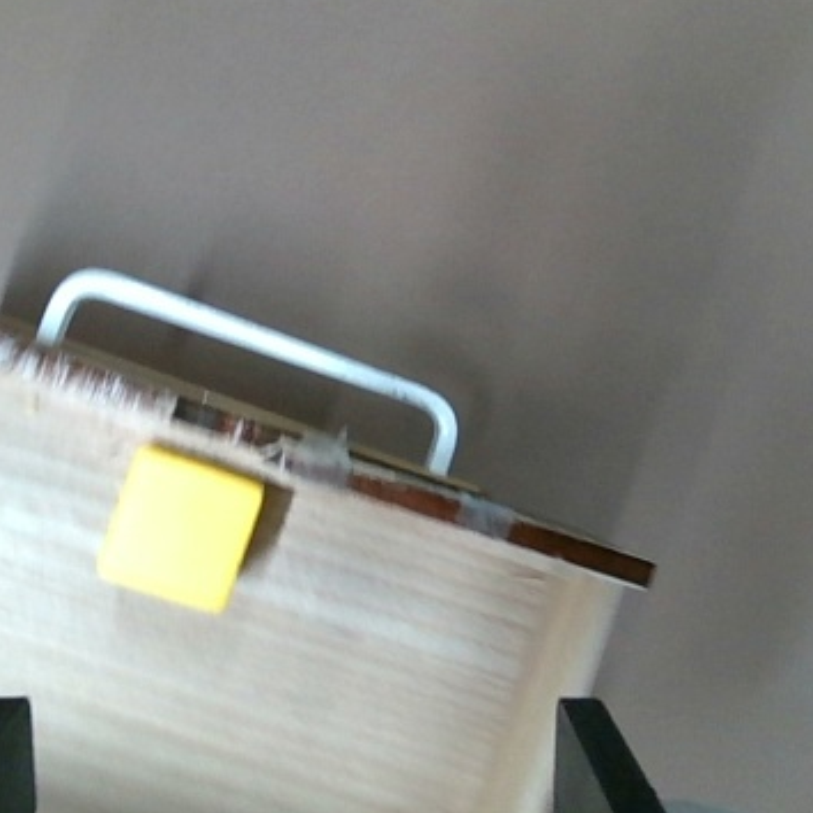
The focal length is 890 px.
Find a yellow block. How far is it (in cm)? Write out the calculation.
Position in the image: (180, 529)
Opposite edges: (156, 596), (203, 461)
Size in the image = sqrt((203 - 156)^2 + (596 - 461)^2) = 143 px
Real size ≈ 5.5 cm
Depth = focal length * real size / size in the image = 890 * 5.5 / 143 = 34.2 cm
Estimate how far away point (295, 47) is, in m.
0.471
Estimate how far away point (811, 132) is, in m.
0.492
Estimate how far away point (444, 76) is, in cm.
47.7
